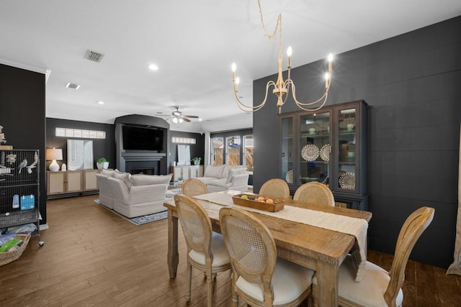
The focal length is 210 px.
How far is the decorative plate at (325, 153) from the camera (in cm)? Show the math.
Edges: (328, 143), (325, 161)
Actual span ≈ 25.8 cm
Apparent span = √((328 - 325)² + (161 - 143)²) = 18 px
Depth = focal length × actual span / apparent span = 210 × 25.8 / 18 = 301.0 cm
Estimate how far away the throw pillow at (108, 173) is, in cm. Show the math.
Edges: (100, 172), (114, 172)
Actual span ≈ 34.9 cm
Apparent span = 114 - 100 = 14 px
Depth = focal length × actual span / apparent span = 210 × 34.9 / 14 = 523.5 cm
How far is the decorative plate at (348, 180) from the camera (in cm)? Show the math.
Edges: (347, 171), (347, 189)
Actual span ≈ 23.3 cm
Apparent span = 189 - 171 = 18 px
Depth = focal length × actual span / apparent span = 210 × 23.3 / 18 = 271.8 cm
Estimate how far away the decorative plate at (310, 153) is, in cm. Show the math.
Edges: (300, 152), (319, 152)
Actual span ≈ 27.7 cm
Apparent span = 319 - 300 = 19 px
Depth = focal length × actual span / apparent span = 210 × 27.7 / 19 = 306.2 cm
